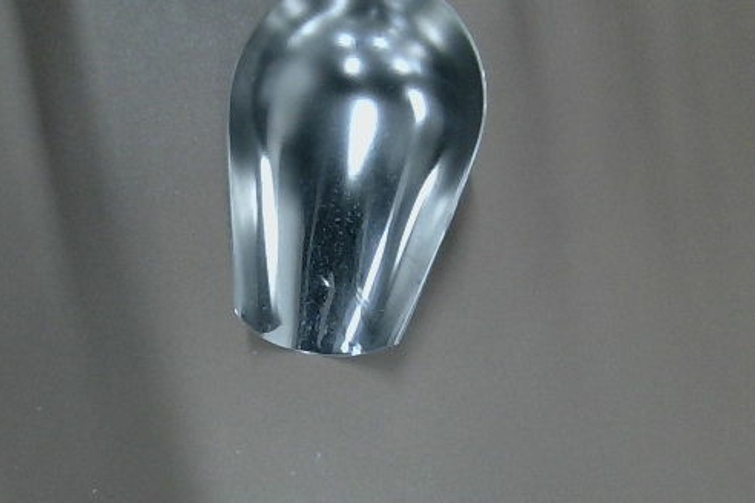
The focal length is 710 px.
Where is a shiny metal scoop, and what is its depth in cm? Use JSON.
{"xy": [355, 129], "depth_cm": 27.6}
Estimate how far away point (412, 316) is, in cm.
30.7
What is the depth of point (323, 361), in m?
0.310
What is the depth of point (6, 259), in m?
0.307
